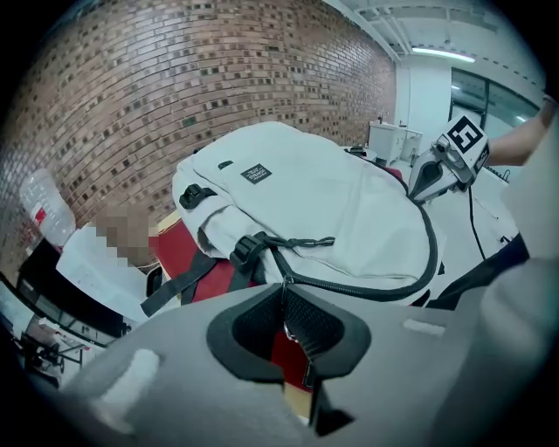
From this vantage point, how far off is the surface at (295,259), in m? roughly 0.145 metres
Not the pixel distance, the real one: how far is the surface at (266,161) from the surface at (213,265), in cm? roughly 19.5 centimetres
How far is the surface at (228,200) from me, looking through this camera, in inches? roughly 6.8 inches
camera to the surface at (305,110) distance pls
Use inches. roughly 40.4 inches
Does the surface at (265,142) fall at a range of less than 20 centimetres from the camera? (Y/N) N
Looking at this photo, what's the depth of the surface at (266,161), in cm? roughly 22.0 centimetres
